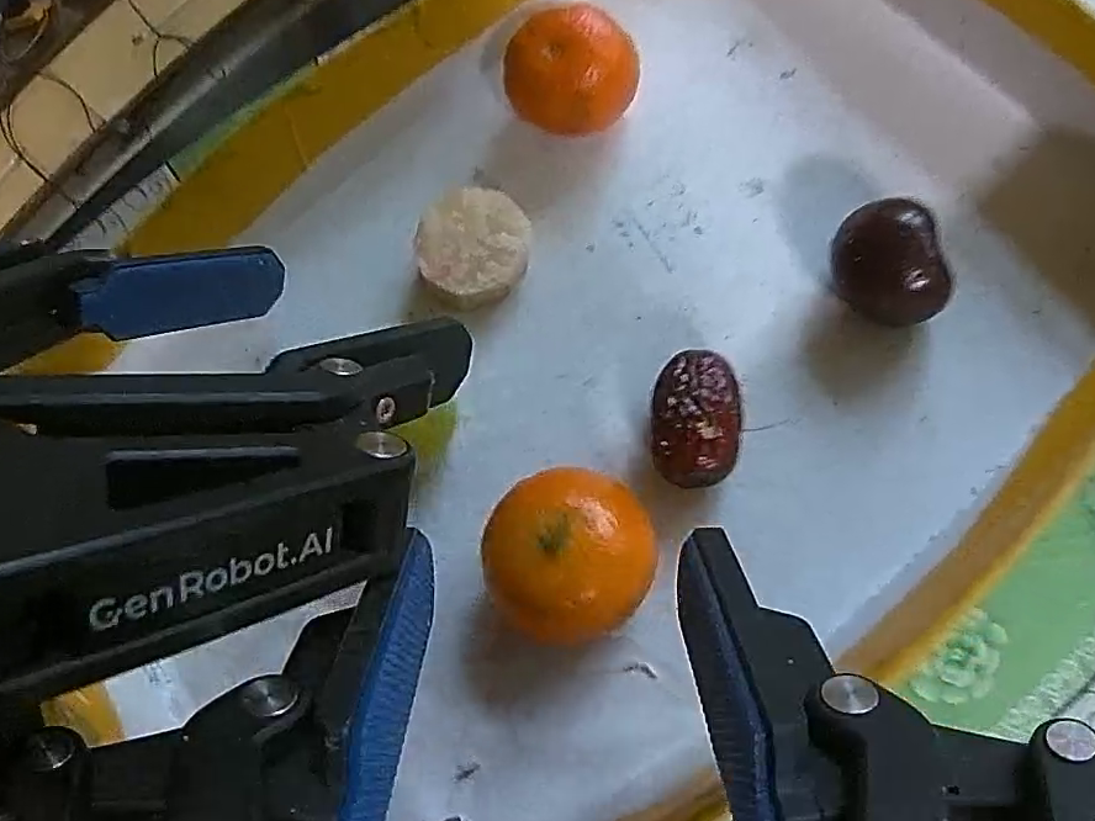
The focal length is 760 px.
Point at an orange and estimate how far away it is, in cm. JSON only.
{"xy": [567, 64], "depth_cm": 18.2}
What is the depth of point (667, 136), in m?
0.200
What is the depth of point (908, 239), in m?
0.151
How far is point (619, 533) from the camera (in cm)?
14.3
